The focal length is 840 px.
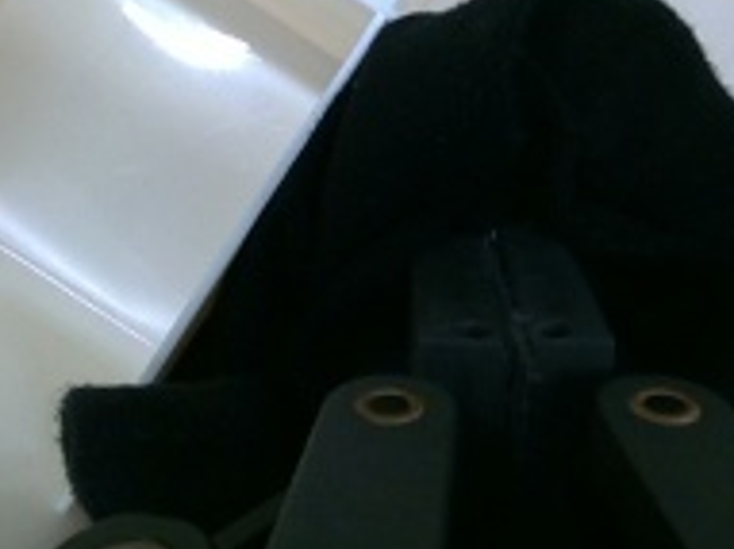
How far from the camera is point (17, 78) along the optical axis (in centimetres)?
13.4

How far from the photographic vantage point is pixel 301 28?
129 millimetres

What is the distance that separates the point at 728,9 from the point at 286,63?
74 mm

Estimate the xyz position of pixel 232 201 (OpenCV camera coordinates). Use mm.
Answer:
(-22, -12, 136)

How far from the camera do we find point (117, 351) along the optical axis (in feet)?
0.446

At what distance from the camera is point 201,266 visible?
0.449 ft

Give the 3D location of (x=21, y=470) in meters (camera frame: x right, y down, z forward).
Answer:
(-0.033, 0.018, 0.082)

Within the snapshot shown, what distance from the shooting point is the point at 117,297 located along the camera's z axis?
137 mm

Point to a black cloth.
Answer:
(589, 143)

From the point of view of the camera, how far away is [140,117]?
13.5 cm

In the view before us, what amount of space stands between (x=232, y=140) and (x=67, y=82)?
2.8 centimetres

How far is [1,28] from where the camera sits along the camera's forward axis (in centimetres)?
13.3

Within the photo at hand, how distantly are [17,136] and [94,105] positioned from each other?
13 millimetres

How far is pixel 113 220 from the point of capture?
13.6 cm
